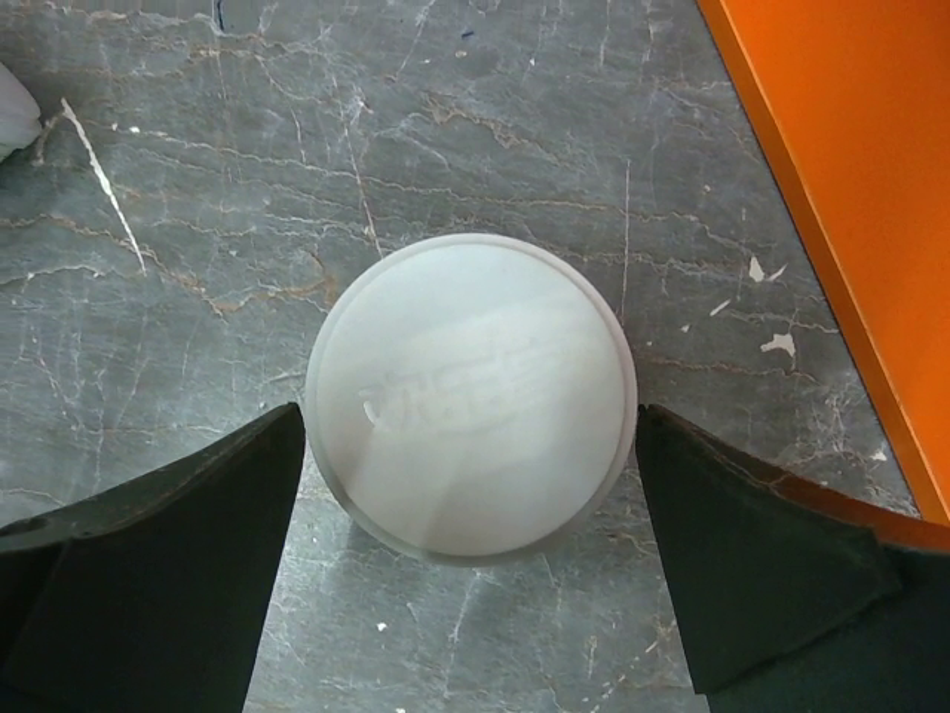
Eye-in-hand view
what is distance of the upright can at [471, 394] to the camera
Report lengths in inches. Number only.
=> 4.4
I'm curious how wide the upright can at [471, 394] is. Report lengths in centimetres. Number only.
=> 6.5
